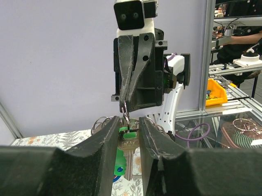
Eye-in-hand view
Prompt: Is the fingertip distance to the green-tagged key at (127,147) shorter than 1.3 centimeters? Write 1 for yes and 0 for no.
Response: 0

